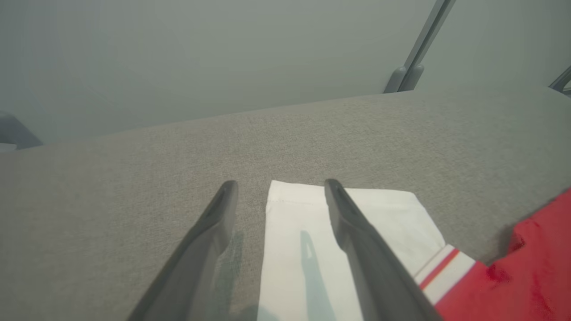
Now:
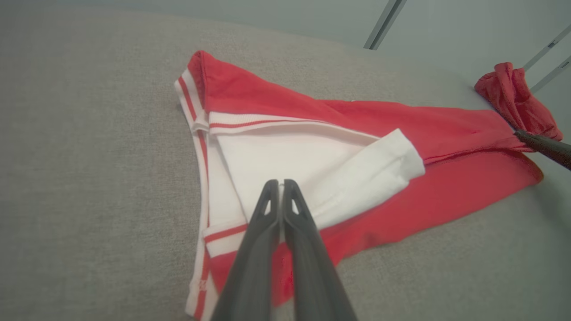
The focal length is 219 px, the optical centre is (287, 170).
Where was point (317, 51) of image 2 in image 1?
[352, 151]
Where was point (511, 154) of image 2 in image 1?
out of view
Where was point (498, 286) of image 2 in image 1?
out of view
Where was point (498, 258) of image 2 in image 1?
out of view
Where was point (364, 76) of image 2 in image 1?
[430, 184]
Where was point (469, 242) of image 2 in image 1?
out of view
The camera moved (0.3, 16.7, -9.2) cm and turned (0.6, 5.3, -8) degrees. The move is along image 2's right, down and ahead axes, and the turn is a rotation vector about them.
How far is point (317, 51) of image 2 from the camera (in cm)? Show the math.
Match in image 1: (352, 151)
Lens distortion: small
Corrected for the turn = (352, 151) rotated by (-0.6, -5.3, 8) degrees = (332, 161)
Parallax in y = 161 - 51 = 110 px
Pixels from centre = 161 - 170 = -9 px
Depth = (focal length * move down - pixels from centre * move ahead) / parallax = (219 * 16.7 - (-9) * (-9.2)) / 110 = (3657.3 - 82.8) / 110 = 3574.5 / 110 = 32.5 cm
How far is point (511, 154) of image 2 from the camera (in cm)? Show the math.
Match in image 1: out of view, so can't triangulate
Depth ≈ 29.0 cm
